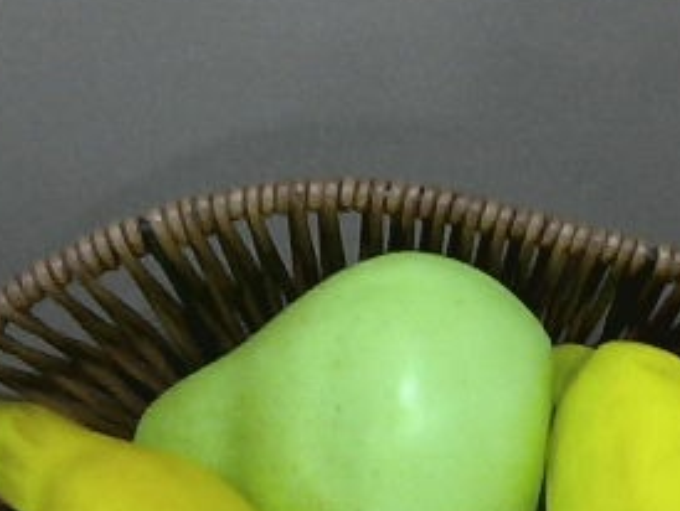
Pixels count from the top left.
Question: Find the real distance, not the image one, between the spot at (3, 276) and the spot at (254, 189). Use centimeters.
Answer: Around 8.0cm, point to point.

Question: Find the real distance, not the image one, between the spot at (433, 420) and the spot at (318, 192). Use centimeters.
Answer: Around 5.7cm, point to point.

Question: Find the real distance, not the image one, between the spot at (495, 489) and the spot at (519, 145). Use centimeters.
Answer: Around 10.2cm, point to point.

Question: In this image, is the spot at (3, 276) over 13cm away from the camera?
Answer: yes

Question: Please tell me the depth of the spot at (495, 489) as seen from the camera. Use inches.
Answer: 7.9in.

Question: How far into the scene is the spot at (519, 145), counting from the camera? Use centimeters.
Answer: 27.5cm, roughly.

